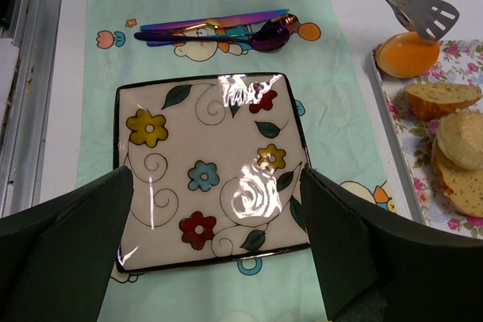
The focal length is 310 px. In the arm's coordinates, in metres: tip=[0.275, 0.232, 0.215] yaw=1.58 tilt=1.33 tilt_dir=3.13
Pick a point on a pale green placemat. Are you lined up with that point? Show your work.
Pale green placemat: pixel (270, 290)
Where the gripper would land, going straight down: (206, 233)
Gap right in the picture ≈ 0.068 m
Gap up in the picture ≈ -0.054 m
Picture right, in the arm's axes = (cos(yaw), sin(yaw)) = (cos(1.58), sin(1.58)) = (-0.009, 1.000)
Picture up, in the arm's axes = (-sin(yaw), cos(yaw)) = (-1.000, -0.009)
Move = gap right × picture right + gap up × picture up = 0.068 × (-0.009, 1.000) + (-0.054) × (-1.000, -0.009) = (0.053, 0.068) m
New position = tip + move = (0.275, 0.232) + (0.053, 0.068) = (0.328, 0.300) m
Distance to move = √(0.053² + 0.068²) = 0.086 m
Lined up (within 0.02 m)? 0.086 ≥ 0.02, so no
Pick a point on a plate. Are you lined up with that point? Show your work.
Plate: pixel (212, 147)
Where the gripper would land, going straight down: (206, 233)
Gap right in the picture ≈ 0.003 m
Gap up in the picture ≈ 0.097 m
Picture right, in the arm's axes = (cos(yaw), sin(yaw)) = (cos(1.58), sin(1.58)) = (-0.009, 1.000)
Picture up, in the arm's axes = (-sin(yaw), cos(yaw)) = (-1.000, -0.009)
Move = gap right × picture right + gap up × picture up = 0.003 × (-0.009, 1.000) + 0.097 × (-1.000, -0.009) = (-0.097, 0.002) m
New position = tip + move = (0.275, 0.232) + (-0.097, 0.002) = (0.178, 0.234) m
Distance to move = √((-0.097)² + 0.002²) = 0.097 m
Lined up (within 0.02 m)? 0.097 ≥ 0.02, so no
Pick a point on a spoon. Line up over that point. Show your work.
Spoon: pixel (272, 38)
Where the gripper would land, going straight down: (206, 233)
Gap right in the picture ≈ 0.077 m
Gap up in the picture ≈ 0.250 m
Picture right, in the arm's axes = (cos(yaw), sin(yaw)) = (cos(1.58), sin(1.58)) = (-0.009, 1.000)
Picture up, in the arm's axes = (-sin(yaw), cos(yaw)) = (-1.000, -0.009)
Move = gap right × picture right + gap up × picture up = 0.077 × (-0.009, 1.000) + 0.250 × (-1.000, -0.009) = (-0.251, 0.075) m
New position = tip + move = (0.275, 0.232) + (-0.251, 0.075) = (0.024, 0.307) m
Distance to move = √((-0.251)² + 0.075²) = 0.262 m
Lined up already (within 0.02 m)? 0.262 ≥ 0.02, so no
